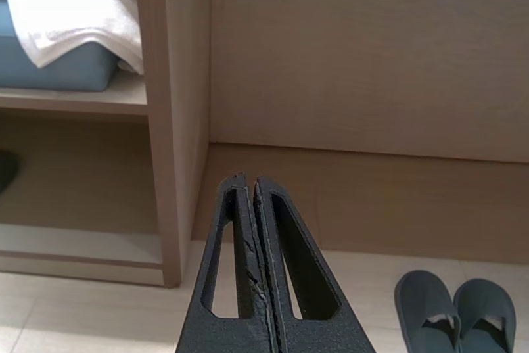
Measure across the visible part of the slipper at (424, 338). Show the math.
True size ≈ 10.5 cm
Edge pixels: (405, 343), (459, 330)
Apparent size = √((459 - 405)² + (343 - 330)²) = 56 px
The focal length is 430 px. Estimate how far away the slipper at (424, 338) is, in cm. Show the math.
Depth = focal length · true size / apparent size = 430 · 10.5 / 56 = 80.6 cm
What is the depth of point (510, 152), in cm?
117.6
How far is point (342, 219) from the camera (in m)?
1.037
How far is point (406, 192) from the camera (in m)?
1.104
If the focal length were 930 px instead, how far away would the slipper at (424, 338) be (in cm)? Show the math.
Depth = focal length · true size / apparent size = 930 · 10.5 / 56 = 174.4 cm
